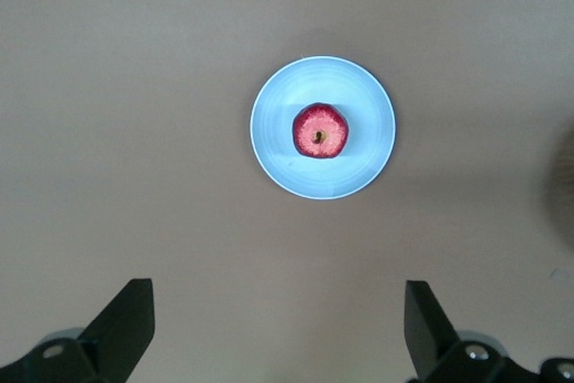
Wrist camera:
**Question:** If someone assumed the apple was exactly as large as the blue plate near (335,81), would they overestimate or underestimate the size of the apple?
**Answer:** overestimate

**Question:** If the ratio of the length of the apple to the length of the blue plate near (335,81) were reported as greater than 1, would that be an error?
**Answer:** yes

